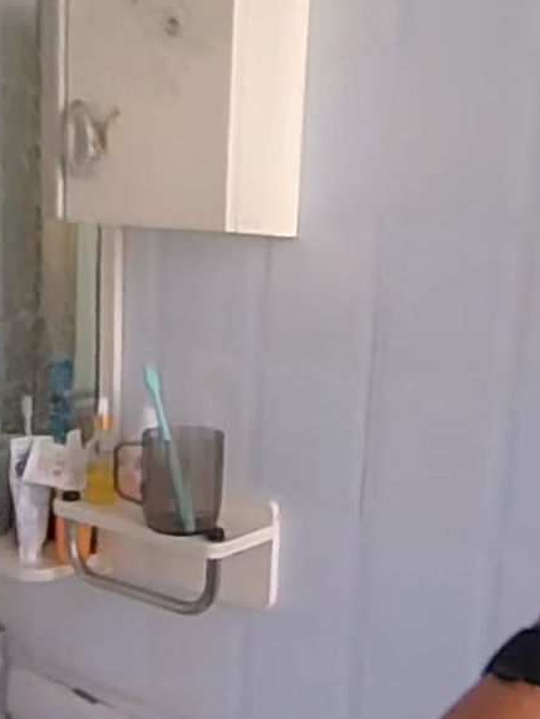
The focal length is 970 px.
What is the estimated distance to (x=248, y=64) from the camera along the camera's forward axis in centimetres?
92.2

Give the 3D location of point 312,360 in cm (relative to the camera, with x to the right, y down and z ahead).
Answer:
(4.5, 0.3, 100.2)

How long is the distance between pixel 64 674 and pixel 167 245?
59.3 cm

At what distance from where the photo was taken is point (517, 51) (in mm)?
843

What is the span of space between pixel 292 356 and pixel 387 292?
12.9 centimetres

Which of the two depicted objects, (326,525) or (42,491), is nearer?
(326,525)

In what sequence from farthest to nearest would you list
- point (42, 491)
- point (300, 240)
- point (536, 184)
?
point (42, 491), point (300, 240), point (536, 184)

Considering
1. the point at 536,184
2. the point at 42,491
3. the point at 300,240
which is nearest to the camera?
the point at 536,184

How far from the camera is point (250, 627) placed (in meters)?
1.065

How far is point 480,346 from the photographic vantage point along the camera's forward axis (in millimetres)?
889

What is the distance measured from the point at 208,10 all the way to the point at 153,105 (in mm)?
105

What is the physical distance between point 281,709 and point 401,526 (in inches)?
10.40

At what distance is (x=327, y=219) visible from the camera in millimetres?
986

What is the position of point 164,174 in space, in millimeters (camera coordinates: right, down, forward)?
(-99, -175, 961)

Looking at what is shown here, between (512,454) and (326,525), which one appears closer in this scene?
(512,454)

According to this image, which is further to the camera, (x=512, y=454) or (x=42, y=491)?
(x=42, y=491)

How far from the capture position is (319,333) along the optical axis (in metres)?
0.997

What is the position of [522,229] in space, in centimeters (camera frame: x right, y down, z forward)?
(22.2, -11.3, 84.6)

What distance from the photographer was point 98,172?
1.014 meters

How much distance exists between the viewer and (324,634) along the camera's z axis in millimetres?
1018

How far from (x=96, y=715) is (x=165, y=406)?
0.439 meters

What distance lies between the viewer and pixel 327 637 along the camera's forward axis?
1015mm

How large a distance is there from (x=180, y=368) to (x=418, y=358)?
29.7cm
